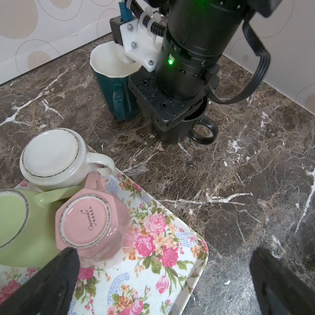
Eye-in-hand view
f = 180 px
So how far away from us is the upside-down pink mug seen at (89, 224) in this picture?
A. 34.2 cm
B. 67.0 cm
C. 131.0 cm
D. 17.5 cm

D

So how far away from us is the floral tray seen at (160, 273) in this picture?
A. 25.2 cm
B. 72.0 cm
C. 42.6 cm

A

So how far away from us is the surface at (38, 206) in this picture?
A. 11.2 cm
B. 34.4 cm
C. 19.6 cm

C

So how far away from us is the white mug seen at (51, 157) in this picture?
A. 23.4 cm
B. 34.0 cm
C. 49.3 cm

A

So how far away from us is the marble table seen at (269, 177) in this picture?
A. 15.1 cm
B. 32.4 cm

B

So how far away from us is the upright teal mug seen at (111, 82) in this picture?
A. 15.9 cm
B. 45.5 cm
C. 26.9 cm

C

